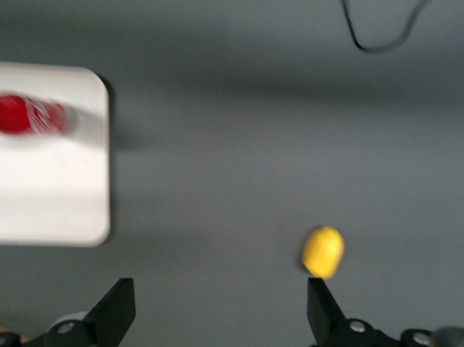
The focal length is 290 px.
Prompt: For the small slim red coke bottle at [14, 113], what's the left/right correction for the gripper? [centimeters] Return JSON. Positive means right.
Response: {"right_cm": -22.8}

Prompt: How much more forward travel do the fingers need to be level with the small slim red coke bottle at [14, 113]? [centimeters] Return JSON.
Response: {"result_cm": 17.1}

